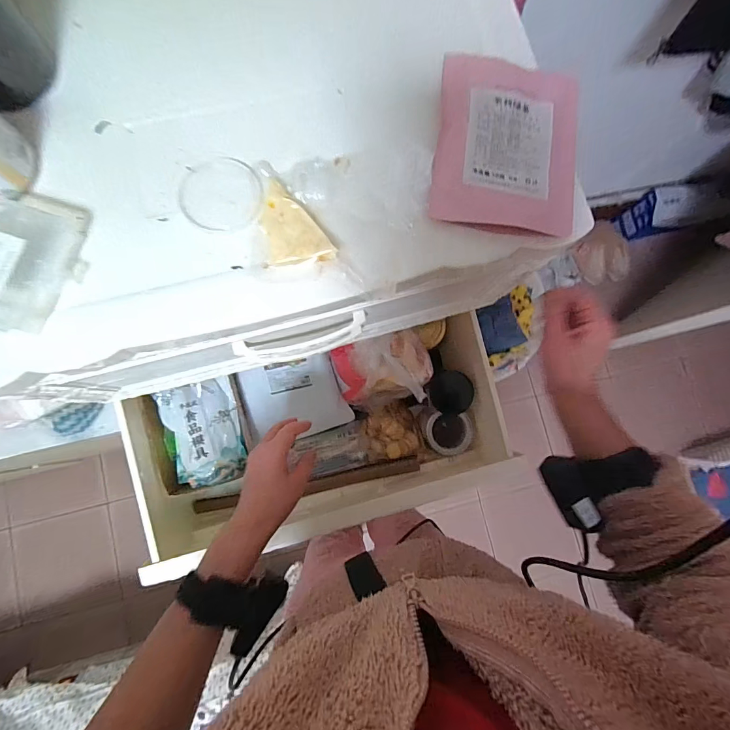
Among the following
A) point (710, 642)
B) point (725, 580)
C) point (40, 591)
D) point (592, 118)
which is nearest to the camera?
point (710, 642)

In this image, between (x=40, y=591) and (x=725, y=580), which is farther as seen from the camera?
(x=40, y=591)

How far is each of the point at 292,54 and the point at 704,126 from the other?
114.9 centimetres

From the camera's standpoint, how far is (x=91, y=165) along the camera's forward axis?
1.092 feet

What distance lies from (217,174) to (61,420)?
0.477m

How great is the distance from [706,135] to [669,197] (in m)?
0.269

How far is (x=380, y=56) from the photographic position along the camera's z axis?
36.2cm

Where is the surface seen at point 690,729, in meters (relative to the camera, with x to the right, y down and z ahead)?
(0.146, 0.164, 0.172)

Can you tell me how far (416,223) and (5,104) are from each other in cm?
35.6

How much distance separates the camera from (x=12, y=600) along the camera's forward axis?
120.6 centimetres

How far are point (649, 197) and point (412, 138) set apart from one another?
1331 millimetres

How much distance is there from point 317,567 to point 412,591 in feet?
1.815

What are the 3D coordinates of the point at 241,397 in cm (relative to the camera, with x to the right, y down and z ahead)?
(-20.1, 5.3, 62.2)

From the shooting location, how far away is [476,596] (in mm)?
285

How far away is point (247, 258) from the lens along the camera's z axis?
329mm

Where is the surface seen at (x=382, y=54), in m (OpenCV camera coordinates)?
(0.016, -0.293, 0.362)

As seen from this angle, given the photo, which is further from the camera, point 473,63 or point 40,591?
point 40,591

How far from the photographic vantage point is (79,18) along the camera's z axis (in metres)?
0.344

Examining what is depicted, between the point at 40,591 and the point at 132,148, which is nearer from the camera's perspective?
the point at 132,148

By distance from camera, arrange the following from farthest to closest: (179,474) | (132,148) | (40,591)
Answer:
(40,591) → (179,474) → (132,148)

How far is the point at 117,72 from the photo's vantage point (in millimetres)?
342

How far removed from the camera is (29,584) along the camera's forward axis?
47.84 inches

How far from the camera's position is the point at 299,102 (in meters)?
0.350
